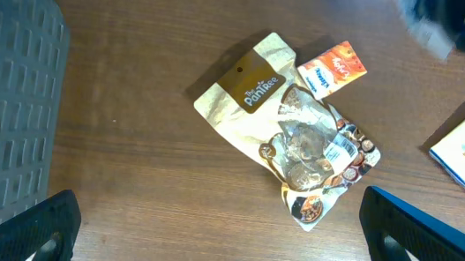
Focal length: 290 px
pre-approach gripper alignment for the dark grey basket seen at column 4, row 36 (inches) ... left by 8, up by 1
